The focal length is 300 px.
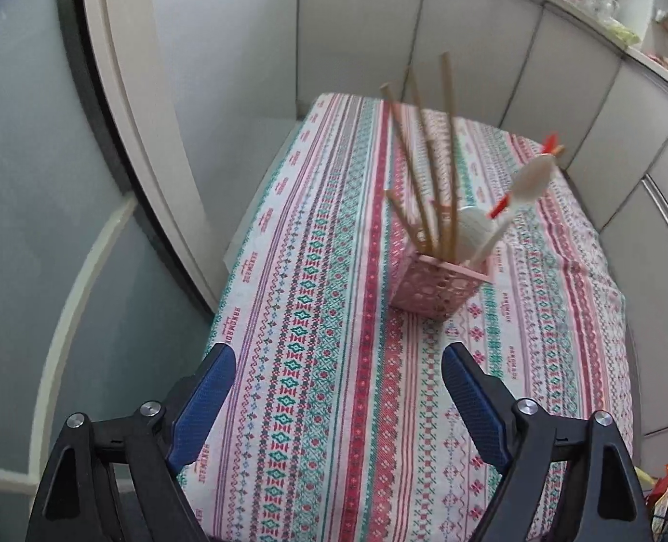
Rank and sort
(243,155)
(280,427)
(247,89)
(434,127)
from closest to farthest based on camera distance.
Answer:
(280,427), (434,127), (247,89), (243,155)

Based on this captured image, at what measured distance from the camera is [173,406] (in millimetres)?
70

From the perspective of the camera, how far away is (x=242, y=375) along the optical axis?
0.864 ft

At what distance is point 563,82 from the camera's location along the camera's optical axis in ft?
2.22

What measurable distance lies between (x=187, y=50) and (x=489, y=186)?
569 mm

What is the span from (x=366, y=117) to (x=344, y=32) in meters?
0.54

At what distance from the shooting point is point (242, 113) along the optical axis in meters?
0.62

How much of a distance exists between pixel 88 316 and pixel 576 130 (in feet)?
4.89

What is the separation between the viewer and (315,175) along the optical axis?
431 mm

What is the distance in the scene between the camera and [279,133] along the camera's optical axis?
94.5cm

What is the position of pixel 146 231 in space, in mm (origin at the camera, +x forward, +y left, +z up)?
(248, 185, 38)

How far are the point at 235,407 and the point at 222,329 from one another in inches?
3.19

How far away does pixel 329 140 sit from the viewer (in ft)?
1.59

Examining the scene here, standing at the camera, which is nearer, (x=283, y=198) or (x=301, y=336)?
(x=301, y=336)

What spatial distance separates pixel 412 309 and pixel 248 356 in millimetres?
176

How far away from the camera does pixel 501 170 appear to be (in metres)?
0.49

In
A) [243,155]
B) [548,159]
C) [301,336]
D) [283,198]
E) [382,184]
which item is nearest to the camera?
[548,159]

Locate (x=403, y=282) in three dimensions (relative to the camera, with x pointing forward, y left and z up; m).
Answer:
(0.271, -0.065, -0.011)

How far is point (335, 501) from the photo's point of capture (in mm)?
205

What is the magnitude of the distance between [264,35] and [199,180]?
0.45 m

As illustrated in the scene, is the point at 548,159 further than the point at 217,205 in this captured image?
No

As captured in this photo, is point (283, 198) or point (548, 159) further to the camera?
point (283, 198)

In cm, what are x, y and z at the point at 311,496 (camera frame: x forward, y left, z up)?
(20.7, 2.1, -20.0)
